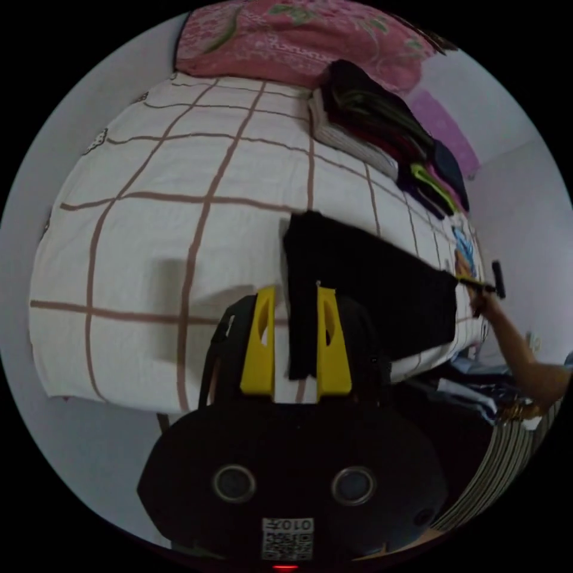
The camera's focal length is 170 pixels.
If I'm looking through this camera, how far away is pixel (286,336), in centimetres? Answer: ~28.2 centimetres
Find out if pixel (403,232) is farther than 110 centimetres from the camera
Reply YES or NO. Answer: NO
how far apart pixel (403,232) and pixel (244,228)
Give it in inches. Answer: ~19.9 inches
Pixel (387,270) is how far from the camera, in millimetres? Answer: ~376 millimetres
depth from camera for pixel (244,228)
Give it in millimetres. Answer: ~288 millimetres
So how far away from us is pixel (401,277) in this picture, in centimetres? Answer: ~39.6 centimetres
